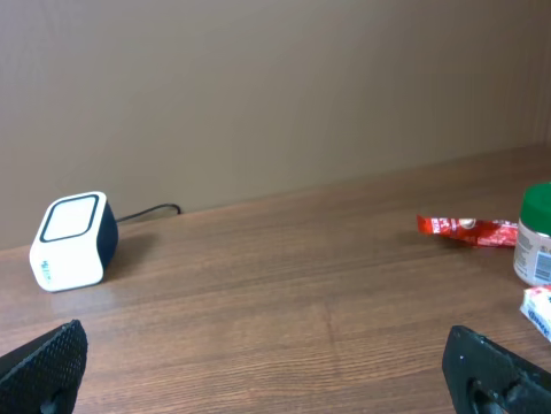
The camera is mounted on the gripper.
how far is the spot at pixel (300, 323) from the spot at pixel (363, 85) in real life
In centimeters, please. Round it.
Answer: The real-world distance between the spot at pixel (363, 85) and the spot at pixel (300, 323) is approximately 38 cm.
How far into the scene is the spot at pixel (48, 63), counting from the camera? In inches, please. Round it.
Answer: The depth of the spot at pixel (48, 63) is 20 in.
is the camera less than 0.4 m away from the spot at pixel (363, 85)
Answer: No.
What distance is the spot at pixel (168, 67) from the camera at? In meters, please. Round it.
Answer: The distance from the camera to the spot at pixel (168, 67) is 0.54 m.
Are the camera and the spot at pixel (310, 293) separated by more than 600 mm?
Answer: No.
